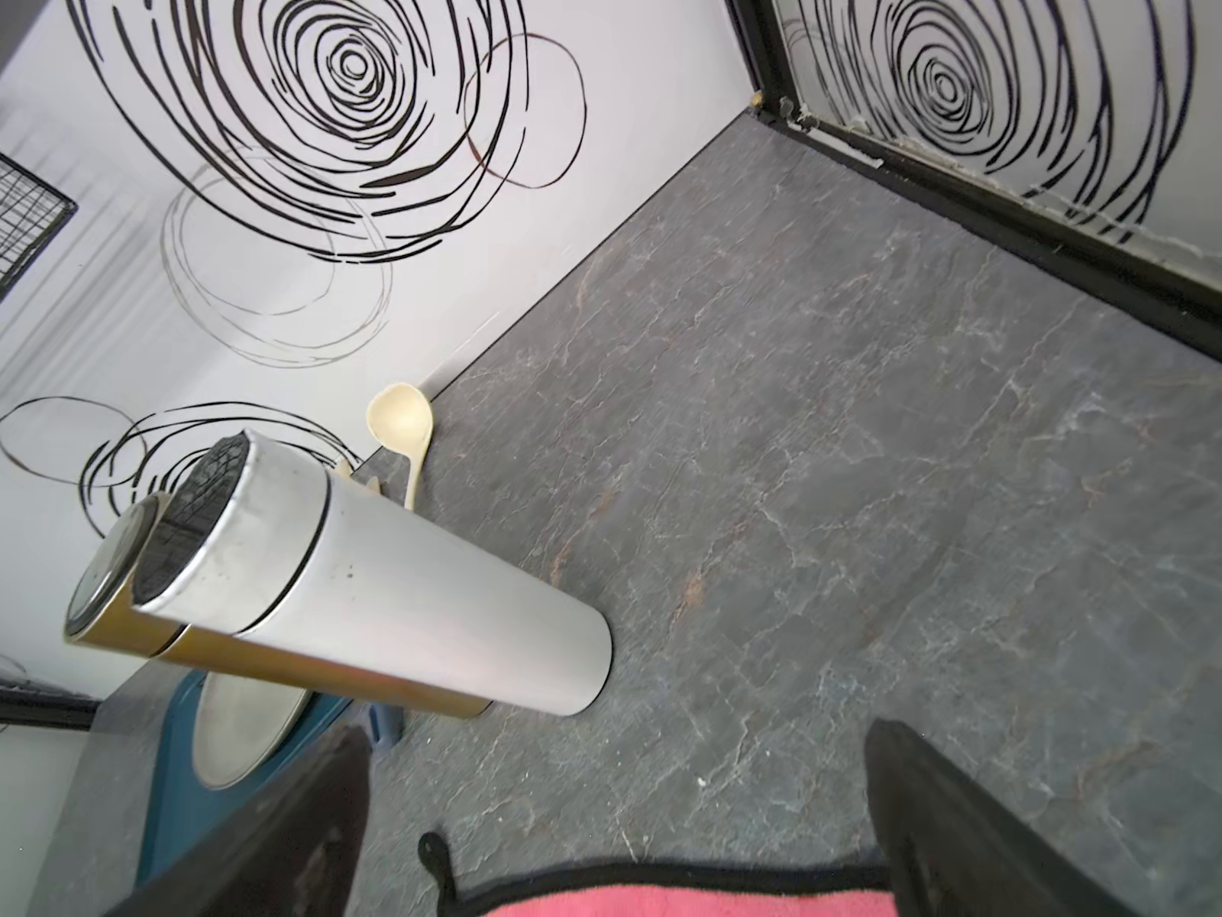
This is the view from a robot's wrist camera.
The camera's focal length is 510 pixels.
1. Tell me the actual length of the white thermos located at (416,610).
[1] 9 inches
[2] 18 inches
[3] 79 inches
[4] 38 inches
1
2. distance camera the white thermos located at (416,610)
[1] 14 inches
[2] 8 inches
2
